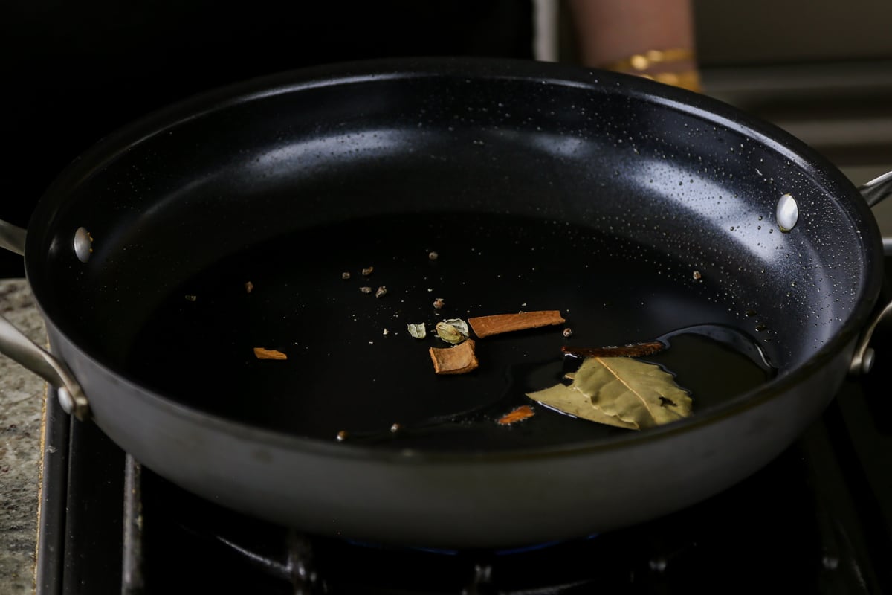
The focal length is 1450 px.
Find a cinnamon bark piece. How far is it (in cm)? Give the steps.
Pixel: (514, 322)
Endpoints: (471, 326), (562, 317)
Size in the image = sqrt((562 - 471)**2 + (326 - 317)**2) = 91 px
Physical size ~ 3.4 cm
Depth = focal length * physical size / size in the image = 1450 * 3.4 / 91 = 54.2 cm
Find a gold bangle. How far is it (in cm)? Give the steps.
Pixel: (651, 59)
Endpoints: (605, 68), (693, 50)
Size in the image = sqrt((693 - 605)**2 + (68 - 50)**2) = 90 px
Physical size ~ 4.9 cm
Depth = focal length * physical size / size in the image = 1450 * 4.9 / 90 = 78.9 cm
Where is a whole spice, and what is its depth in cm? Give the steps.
Pixel: (615, 350)
Endpoints: (562, 352), (664, 348)
Size in the image = sqrt((664 - 562)**2 + (352 - 348)**2) = 102 px
Physical size ~ 3.7 cm
Depth = focal length * physical size / size in the image = 1450 * 3.7 / 102 = 52.6 cm
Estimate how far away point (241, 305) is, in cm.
54.9
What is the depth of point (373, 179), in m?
0.620
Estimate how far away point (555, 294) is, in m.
0.554
